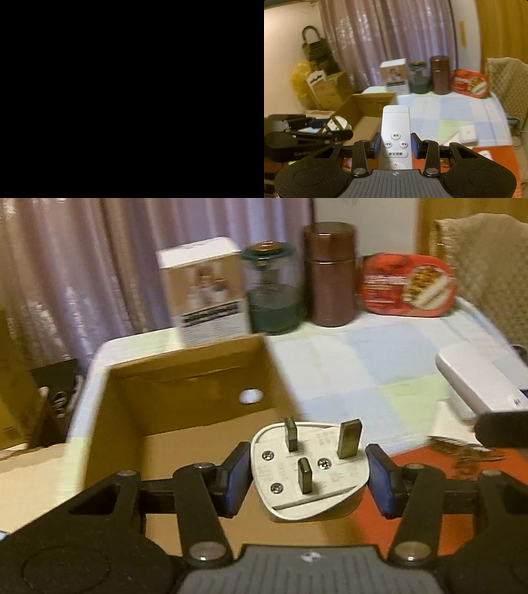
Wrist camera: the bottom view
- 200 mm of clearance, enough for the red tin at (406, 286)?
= yes
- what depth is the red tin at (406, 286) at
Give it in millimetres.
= 696
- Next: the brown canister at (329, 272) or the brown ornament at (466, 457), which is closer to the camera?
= brown ornament
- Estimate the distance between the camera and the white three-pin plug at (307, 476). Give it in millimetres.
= 128
